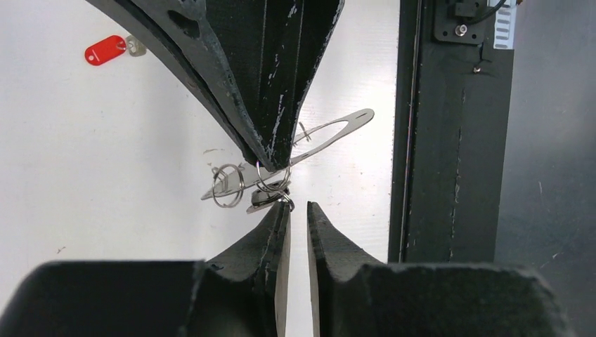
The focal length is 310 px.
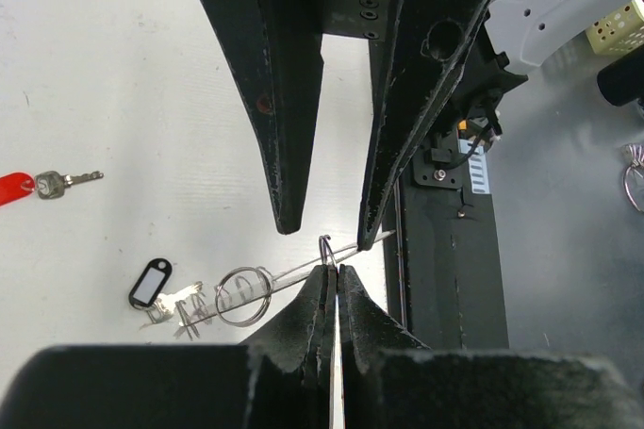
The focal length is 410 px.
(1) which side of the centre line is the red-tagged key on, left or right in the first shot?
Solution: left
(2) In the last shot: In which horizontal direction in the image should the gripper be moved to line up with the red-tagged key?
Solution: left
